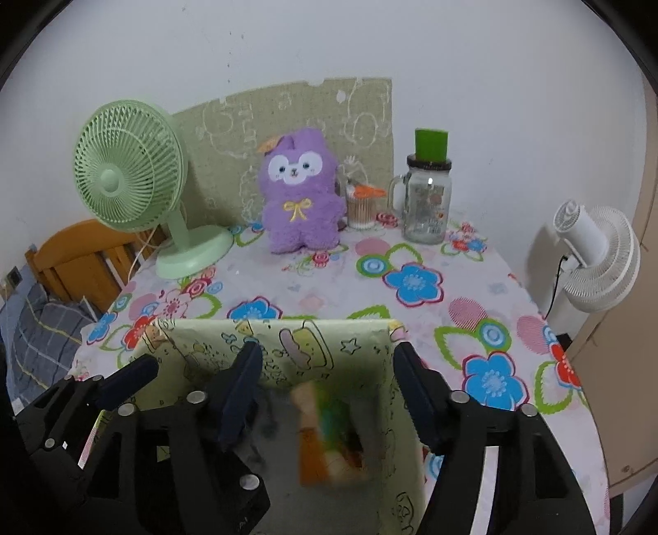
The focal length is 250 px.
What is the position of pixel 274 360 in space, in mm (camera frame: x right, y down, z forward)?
(-39, 58, 178)

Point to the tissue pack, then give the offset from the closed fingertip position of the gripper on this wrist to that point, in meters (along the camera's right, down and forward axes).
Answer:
[330,437], offset (0.001, 0.073, 0.026)

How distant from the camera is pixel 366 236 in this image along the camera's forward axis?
0.434 meters

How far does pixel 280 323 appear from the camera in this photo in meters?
0.162

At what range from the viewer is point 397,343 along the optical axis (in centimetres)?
14.4

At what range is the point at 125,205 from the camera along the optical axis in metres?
0.264

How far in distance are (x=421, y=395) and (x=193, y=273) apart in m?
0.417

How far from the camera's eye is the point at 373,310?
11.67 inches

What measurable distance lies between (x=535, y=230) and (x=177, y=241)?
86.6 cm

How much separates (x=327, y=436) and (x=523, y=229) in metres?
0.682

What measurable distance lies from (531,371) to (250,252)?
0.451 metres

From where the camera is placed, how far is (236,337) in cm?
16.7

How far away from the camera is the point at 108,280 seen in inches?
23.94

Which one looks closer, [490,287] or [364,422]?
[364,422]

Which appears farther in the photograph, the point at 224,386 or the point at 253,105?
the point at 253,105

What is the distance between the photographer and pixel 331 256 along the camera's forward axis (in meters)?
0.393

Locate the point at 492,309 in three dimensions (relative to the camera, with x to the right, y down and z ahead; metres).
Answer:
(0.210, 0.035, 0.271)

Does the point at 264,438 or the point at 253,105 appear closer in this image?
the point at 264,438
